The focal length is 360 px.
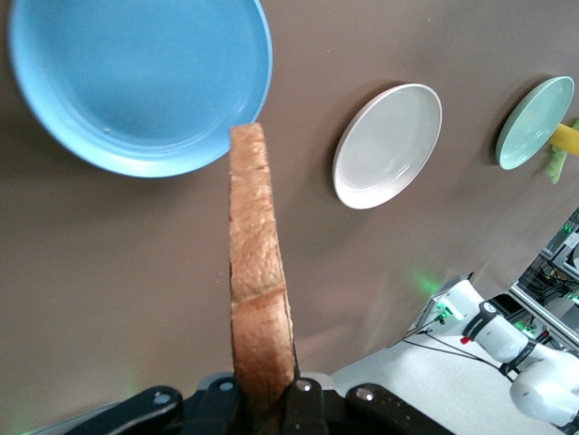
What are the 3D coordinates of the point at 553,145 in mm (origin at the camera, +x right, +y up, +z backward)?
(658, 180, -894)

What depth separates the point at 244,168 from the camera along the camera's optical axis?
0.514 feet

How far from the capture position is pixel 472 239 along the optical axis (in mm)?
1003

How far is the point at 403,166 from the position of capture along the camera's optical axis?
0.577 metres

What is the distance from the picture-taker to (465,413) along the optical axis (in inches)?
52.23

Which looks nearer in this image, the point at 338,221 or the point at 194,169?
the point at 194,169

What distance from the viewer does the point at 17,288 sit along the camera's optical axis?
0.374 m

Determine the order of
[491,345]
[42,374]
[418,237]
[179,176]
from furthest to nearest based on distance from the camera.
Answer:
[491,345] → [418,237] → [42,374] → [179,176]

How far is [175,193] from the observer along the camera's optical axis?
40.7cm

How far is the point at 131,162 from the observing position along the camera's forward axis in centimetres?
33.8

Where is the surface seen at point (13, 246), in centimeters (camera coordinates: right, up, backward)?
(-26.3, -2.8, -34.6)

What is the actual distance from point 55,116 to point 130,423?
26.9 cm

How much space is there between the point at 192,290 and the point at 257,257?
42.2cm

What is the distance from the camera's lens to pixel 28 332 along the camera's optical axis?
0.413 m

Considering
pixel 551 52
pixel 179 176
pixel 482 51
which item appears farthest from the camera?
pixel 551 52

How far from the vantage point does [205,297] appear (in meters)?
0.543

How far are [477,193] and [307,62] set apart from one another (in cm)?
61.0

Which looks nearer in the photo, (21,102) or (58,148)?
(21,102)

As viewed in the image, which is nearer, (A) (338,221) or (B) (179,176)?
(B) (179,176)

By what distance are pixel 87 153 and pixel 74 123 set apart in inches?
1.02

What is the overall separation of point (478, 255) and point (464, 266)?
0.056 metres

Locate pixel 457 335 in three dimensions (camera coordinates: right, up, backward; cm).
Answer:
(54.6, -38.5, -116.8)

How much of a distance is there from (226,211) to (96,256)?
156 mm
